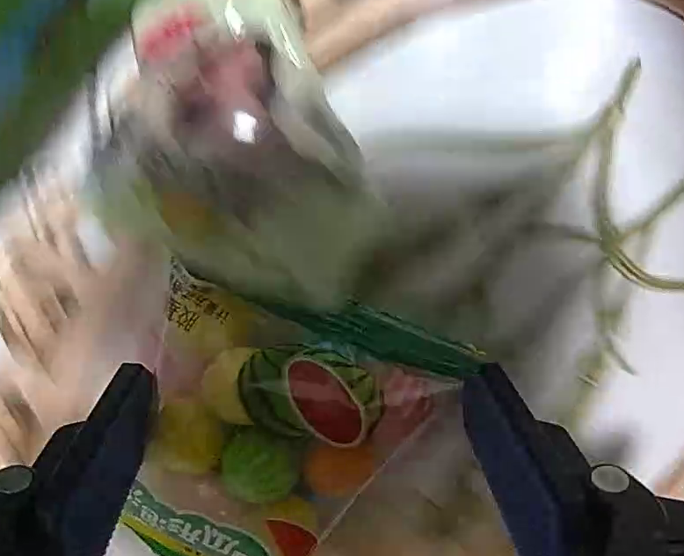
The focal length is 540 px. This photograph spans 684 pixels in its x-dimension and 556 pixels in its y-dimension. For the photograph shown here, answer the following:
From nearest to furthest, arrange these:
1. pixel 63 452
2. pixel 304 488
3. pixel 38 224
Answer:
pixel 63 452
pixel 304 488
pixel 38 224

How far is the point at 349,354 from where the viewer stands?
9.6cm

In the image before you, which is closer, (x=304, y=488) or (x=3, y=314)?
(x=304, y=488)

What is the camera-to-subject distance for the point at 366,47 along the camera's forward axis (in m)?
0.102

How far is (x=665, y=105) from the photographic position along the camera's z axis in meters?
0.094

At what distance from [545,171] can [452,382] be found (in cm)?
4.5

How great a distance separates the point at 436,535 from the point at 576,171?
0.094 meters

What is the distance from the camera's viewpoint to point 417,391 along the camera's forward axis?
0.327ft

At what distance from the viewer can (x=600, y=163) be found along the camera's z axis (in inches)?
3.89

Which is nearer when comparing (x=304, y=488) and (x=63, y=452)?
(x=63, y=452)

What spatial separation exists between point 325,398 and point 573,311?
0.054 meters

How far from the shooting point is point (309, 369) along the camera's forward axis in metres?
0.095

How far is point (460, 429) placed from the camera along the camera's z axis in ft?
0.387

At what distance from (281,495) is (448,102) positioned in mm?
82

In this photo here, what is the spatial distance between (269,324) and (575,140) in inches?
2.74

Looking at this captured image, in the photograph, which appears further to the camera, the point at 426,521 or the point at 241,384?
the point at 426,521

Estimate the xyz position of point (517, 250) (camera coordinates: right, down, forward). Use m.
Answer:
(0.035, -0.005, 0.105)

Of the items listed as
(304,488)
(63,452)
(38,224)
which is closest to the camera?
(63,452)

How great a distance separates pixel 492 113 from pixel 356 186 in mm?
31

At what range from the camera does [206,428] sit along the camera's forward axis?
0.097m

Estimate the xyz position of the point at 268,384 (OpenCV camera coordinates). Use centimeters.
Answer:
(-1.3, 1.9, 9.4)

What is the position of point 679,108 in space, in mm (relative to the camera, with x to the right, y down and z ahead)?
(72, -33, 94)

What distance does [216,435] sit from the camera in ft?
0.317
